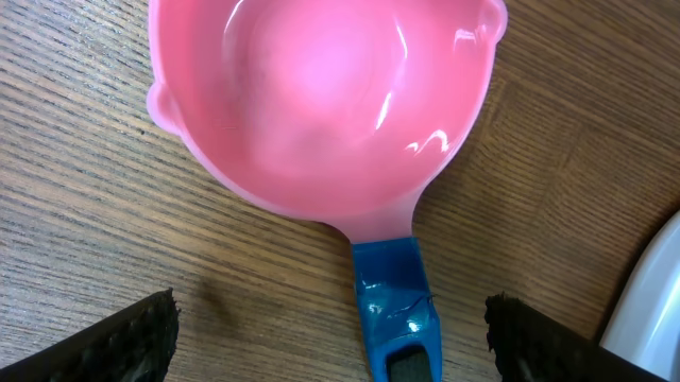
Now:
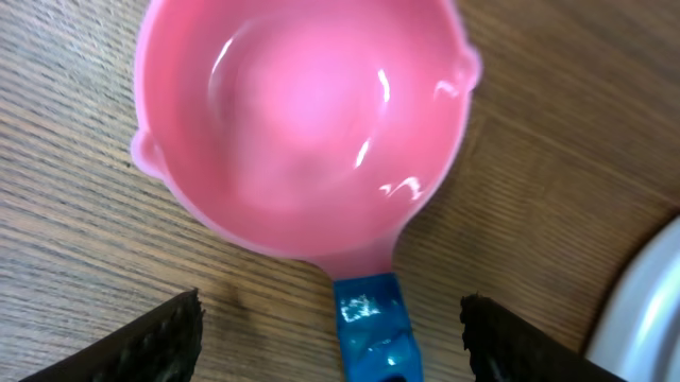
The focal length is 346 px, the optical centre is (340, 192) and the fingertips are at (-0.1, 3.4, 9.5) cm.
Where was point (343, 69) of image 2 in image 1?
[360, 28]
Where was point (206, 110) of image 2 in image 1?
[221, 71]
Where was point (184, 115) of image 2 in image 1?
[198, 77]
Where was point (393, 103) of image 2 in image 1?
[412, 63]
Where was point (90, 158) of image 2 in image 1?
[104, 125]
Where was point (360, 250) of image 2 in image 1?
[380, 213]
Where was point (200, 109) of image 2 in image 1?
[215, 69]
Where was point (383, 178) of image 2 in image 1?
[401, 142]
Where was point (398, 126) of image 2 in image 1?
[418, 87]
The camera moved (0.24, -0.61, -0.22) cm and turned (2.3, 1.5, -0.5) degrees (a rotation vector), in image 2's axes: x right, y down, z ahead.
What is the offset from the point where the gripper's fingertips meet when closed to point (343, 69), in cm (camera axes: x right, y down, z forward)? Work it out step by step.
Match in image 1: (360, 28)
Lens distortion: small
Corrected for the turn = (360, 28) rotated by (-2.3, -1.5, 0.5) degrees = (352, 45)
Parallax in y = 45 - 69 = -24 px
Pixels from centre = 45 - 192 = -147 px
Depth = (focal length * move down - pixels from centre * move ahead) / parallax = (346 * (-0.61) - (-147) * (-0.22)) / (-24) = (-211.06 - 32.34) / (-24) = -243.4 / (-24) = 10.1 cm
Right of the camera = (x - centre x) * depth / focal length = (343 - 340) * 10.1 / 346 = 0.1 cm
Down from the camera = (y - centre y) * depth / focal length = (69 - 192) * 10.1 / 346 = -3.6 cm
From the fingertips = (right, down, depth) - fingertips = (0.1, -3.6, 10.1) - (-0.1, 3.4, 9.5) = (0.2, -7.0, 0.6) cm
Between the fingers? no
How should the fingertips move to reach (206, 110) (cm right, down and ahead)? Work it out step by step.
Match in image 1: (221, 71)
Lens distortion: small
Corrected for the turn = (221, 71) rotated by (-2.3, -1.5, 0.5) degrees = (213, 84)
Parallax in y = 84 - 110 = -26 px
Pixels from centre = 84 - 192 = -108 px
Depth = (focal length * move down - pixels from centre * move ahead) / parallax = (346 * (-0.61) - (-108) * (-0.22)) / (-26) = (-211.06 - 23.76) / (-26) = -234.82 / (-26) = 9.0 cm
Right of the camera = (x - centre x) * depth / focal length = (206 - 340) * 9.0 / 346 = -3.5 cm
Down from the camera = (y - centre y) * depth / focal length = (110 - 192) * 9.0 / 346 = -2.1 cm
From the fingertips = (right, down, depth) - fingertips = (-3.5, -2.1, 9.0) - (-0.1, 3.4, 9.5) = (-3.4, -5.5, -0.5) cm
Between the fingers? no
